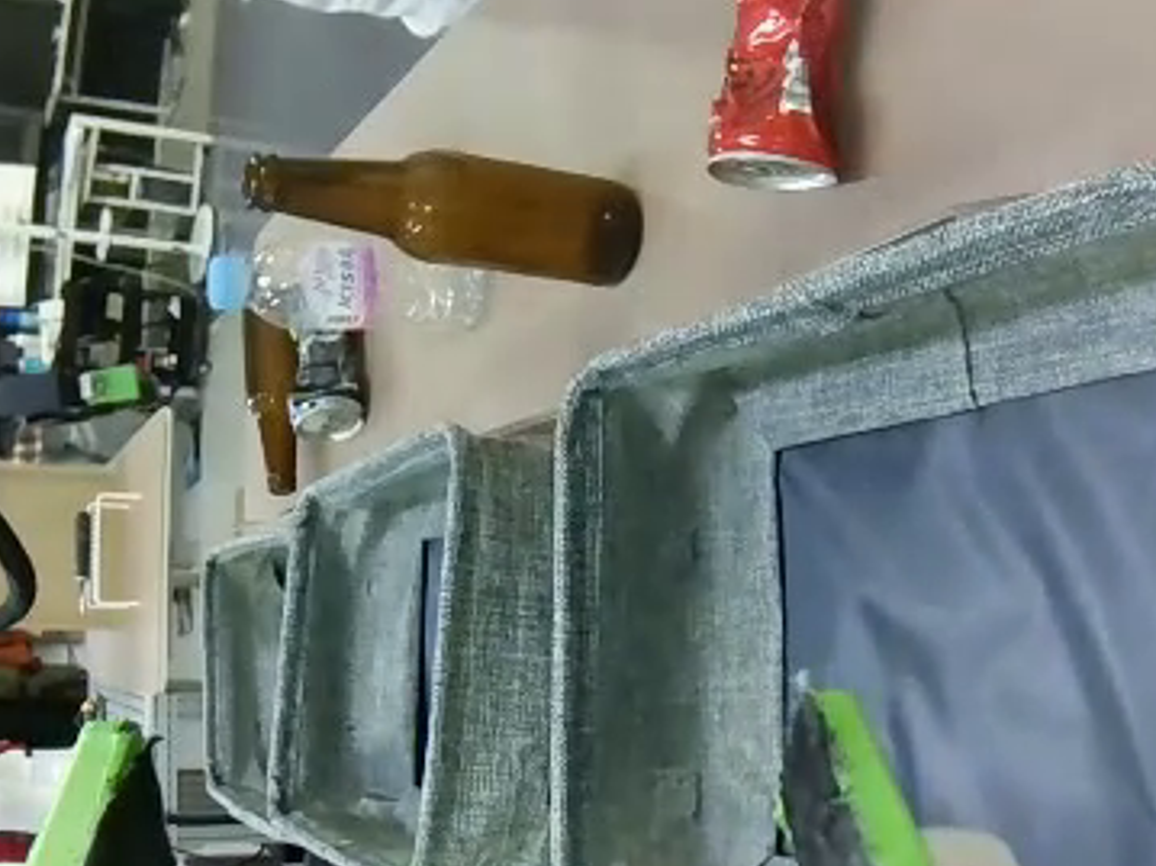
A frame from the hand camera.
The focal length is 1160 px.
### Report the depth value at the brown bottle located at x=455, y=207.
Around 20.4 in

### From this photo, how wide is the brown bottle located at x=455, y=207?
Around 2.0 in

